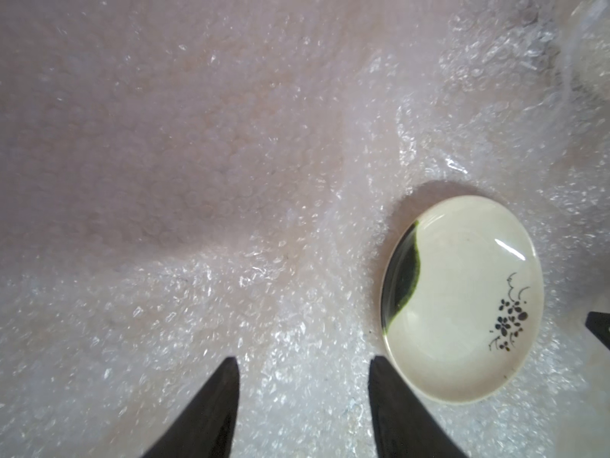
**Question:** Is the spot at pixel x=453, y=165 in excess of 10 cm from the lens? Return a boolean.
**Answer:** true

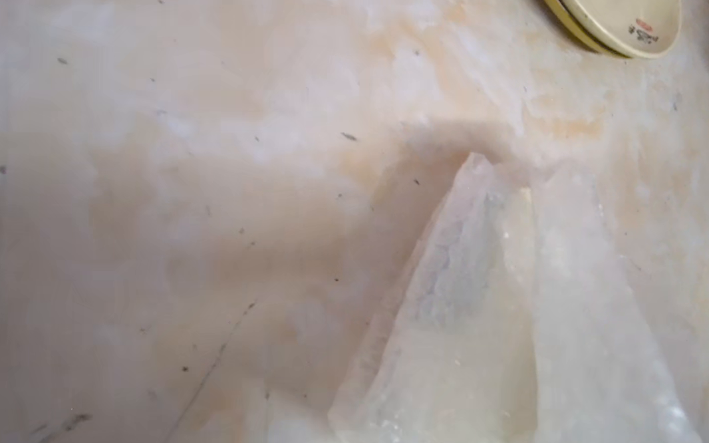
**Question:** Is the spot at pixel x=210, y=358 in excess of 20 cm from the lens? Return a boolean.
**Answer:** false

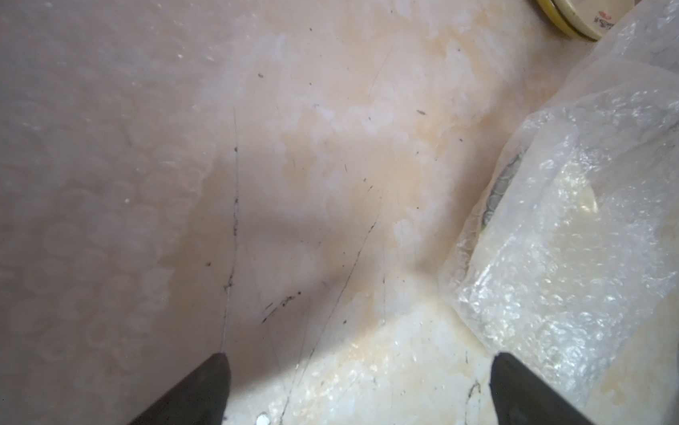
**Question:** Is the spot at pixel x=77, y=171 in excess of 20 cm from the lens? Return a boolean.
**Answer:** false

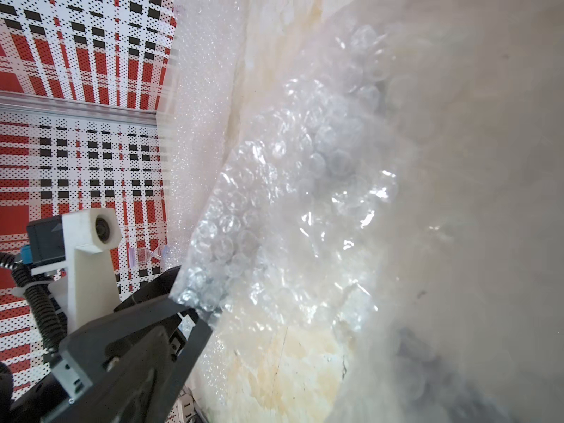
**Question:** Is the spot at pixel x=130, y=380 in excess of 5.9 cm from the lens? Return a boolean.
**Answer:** true

